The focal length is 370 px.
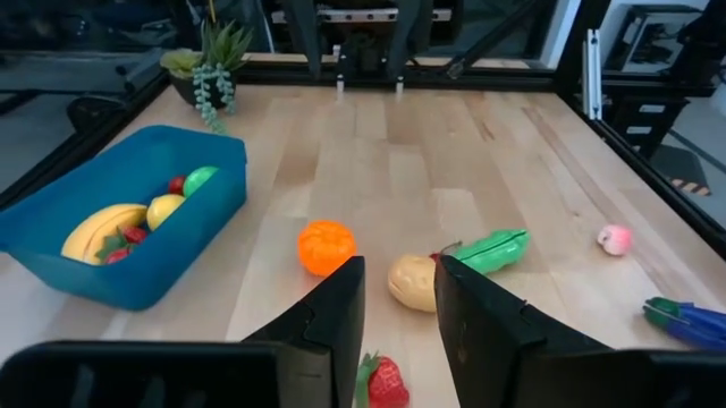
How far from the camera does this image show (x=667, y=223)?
401 millimetres

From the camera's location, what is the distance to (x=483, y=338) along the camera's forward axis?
7.0 centimetres

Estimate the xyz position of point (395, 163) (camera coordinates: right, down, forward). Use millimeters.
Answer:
(38, -57, 478)

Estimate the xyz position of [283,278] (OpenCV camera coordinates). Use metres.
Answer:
(-0.074, 0.063, 0.327)

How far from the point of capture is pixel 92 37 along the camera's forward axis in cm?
297.5

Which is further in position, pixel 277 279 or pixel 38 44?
pixel 38 44

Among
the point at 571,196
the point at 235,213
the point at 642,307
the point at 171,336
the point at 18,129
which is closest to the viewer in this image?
the point at 171,336

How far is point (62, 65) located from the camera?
9.752ft

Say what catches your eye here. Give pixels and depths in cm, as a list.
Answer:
- banana (101, 230): 32.2 cm

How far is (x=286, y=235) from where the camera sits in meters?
0.370

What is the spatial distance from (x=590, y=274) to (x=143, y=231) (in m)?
0.414

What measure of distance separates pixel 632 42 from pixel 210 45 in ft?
11.348

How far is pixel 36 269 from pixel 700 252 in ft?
1.983

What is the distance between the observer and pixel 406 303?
0.296 metres

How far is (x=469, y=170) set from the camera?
1.545ft

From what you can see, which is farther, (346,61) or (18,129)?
(18,129)

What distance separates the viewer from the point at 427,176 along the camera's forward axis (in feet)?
1.506

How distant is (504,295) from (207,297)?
0.289 metres
